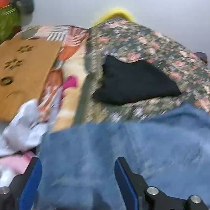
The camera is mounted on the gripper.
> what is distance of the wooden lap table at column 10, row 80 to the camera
That's 0.463 m.
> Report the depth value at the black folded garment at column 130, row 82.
Around 0.464 m.
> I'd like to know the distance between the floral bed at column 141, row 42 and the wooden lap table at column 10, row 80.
About 0.602 m, straight-line.
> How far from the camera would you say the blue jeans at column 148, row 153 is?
Approximately 0.213 m.
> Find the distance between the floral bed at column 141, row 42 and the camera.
0.706 m from the camera.
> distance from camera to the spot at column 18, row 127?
That's 0.330 m.
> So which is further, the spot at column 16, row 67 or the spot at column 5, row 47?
I'd go with the spot at column 5, row 47.
